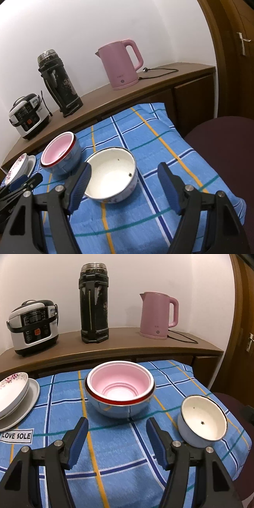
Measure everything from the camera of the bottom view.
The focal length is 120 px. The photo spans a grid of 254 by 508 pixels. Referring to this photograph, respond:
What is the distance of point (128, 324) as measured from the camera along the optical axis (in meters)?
0.74

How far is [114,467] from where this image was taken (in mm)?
138

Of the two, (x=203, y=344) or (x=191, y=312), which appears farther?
(x=191, y=312)

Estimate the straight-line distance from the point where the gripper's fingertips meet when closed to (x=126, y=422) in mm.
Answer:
88

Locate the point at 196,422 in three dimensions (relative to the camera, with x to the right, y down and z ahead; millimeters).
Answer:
(149, 83, 212)

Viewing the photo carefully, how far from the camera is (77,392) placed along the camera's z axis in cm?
25.9

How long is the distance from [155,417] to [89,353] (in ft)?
0.87

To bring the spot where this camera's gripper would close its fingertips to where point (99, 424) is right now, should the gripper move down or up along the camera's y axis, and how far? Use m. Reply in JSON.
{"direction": "down", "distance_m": 0.035}

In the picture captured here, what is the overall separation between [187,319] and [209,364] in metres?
0.48

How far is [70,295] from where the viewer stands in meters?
0.50

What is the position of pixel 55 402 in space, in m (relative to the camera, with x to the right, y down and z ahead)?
(-0.154, 0.046, 0.225)

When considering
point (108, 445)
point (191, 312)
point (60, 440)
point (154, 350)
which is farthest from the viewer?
point (191, 312)

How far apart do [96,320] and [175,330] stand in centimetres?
74.0

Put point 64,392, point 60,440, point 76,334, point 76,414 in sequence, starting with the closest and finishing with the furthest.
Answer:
point 60,440
point 76,414
point 64,392
point 76,334

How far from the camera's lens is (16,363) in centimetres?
29.0

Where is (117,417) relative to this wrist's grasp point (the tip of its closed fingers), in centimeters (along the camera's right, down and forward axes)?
(-0.3, 1.5, 5.9)

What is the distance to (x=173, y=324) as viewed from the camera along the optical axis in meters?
0.54

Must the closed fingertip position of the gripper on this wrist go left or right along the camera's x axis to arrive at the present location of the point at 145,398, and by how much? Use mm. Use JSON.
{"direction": "right", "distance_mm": 40}

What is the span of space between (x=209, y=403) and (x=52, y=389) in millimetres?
360

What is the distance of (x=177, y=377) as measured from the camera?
13.58 inches

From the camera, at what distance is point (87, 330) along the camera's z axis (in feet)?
1.28

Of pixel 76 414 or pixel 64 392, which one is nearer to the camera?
pixel 76 414

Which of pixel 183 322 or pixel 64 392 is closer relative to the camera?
pixel 64 392

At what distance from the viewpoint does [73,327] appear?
0.62m

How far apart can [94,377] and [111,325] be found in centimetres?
59.4

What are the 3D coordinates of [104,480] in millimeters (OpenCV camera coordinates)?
(-26, 134, 118)

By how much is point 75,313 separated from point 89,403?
1.970 ft
